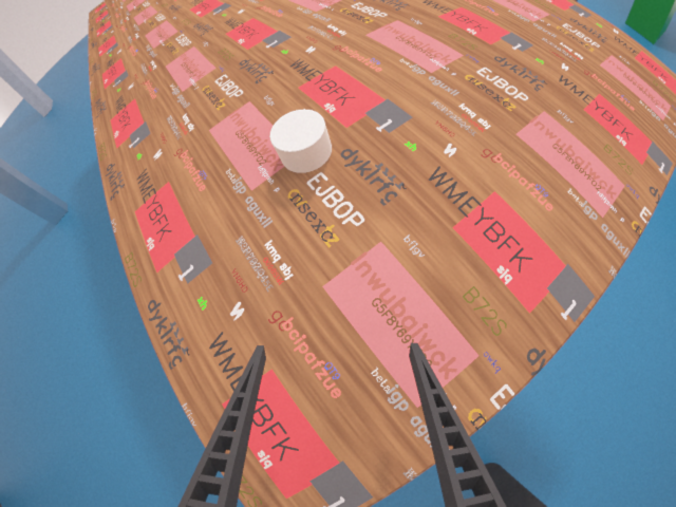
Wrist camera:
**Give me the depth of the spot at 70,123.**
The spot at 70,123 sits about 160.3 centimetres away.

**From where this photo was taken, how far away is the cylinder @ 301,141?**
It's roughly 21.2 centimetres from the lens.

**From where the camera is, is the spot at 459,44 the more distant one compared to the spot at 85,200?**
No

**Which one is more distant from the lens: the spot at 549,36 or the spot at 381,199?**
Looks like the spot at 549,36.

